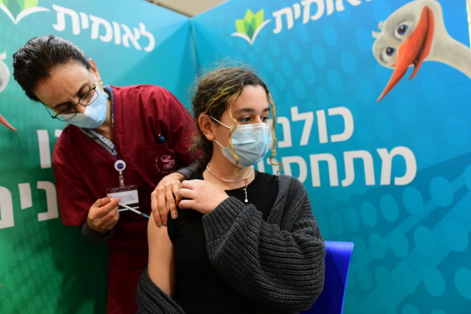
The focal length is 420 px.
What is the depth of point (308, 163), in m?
1.55
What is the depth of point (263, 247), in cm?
95.0
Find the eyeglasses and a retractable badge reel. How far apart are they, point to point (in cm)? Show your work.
Eyeglasses: at (73, 108), depth ≈ 118.3 cm
Retractable badge reel: at (124, 190), depth ≈ 128.1 cm
Gap in the image plane ≈ 26.4 cm
Depth gap = 128.1 − 118.3 = 9.8 cm
Total distance = √(gap in the image plane² + depth gap²) = √(26.4² + 9.8²) = 28.2 cm
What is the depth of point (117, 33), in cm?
157.0
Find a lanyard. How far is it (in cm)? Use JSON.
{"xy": [106, 141], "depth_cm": 130.6}
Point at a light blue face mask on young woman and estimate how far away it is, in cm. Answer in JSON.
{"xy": [248, 143], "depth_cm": 103.8}
